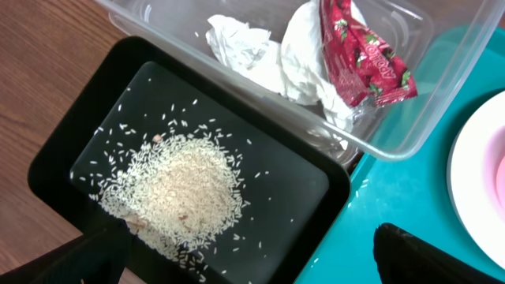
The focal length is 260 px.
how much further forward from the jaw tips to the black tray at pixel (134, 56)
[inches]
about 8.6 inches
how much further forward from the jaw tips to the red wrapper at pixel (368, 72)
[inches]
about 5.6 inches
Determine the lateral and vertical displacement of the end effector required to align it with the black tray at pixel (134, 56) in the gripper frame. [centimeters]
left: 12.9 centimeters; up: 3.4 centimeters
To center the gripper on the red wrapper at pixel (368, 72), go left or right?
right
